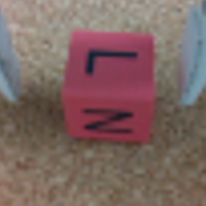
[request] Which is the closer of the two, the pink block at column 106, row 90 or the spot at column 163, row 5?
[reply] The pink block at column 106, row 90
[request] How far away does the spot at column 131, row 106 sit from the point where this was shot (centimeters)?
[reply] 16.1 centimeters
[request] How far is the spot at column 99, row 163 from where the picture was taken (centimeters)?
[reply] 17.9 centimeters
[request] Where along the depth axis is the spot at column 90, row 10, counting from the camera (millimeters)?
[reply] 231 millimeters
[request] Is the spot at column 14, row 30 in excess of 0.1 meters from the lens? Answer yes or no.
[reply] Yes
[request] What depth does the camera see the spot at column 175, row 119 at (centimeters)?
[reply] 19.1 centimeters
